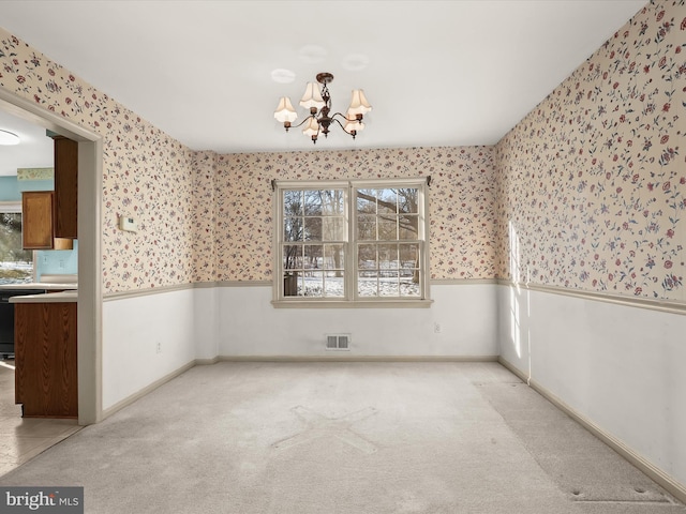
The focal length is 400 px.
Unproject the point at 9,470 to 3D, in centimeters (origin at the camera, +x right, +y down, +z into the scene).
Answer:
(-200, 128, 243)

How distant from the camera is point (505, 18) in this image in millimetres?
2465

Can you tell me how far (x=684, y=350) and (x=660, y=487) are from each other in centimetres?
79

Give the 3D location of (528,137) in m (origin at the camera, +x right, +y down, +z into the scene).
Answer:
(1.85, -1.19, 4.03)

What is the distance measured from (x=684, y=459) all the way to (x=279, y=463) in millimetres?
2188

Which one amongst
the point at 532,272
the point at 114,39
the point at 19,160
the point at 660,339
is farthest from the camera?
the point at 19,160

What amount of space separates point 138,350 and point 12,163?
400 cm

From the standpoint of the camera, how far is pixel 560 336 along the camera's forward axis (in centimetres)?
339

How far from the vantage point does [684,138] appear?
2053mm

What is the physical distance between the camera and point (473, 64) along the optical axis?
9.93 feet

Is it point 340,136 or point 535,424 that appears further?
point 340,136

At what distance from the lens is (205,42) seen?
267 cm

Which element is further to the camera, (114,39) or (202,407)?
(202,407)

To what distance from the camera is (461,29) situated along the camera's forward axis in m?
2.57

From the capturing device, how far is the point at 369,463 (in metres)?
2.47

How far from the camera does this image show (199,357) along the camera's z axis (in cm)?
506

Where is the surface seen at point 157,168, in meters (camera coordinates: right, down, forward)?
(-1.96, -0.93, 4.27)

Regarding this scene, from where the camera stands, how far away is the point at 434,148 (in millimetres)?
5074

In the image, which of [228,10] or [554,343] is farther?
[554,343]

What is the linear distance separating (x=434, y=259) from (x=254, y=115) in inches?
107

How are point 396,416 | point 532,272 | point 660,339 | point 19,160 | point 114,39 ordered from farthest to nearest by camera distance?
1. point 19,160
2. point 532,272
3. point 396,416
4. point 114,39
5. point 660,339

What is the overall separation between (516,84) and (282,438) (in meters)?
3.33

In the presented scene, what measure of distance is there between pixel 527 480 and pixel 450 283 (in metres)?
2.95
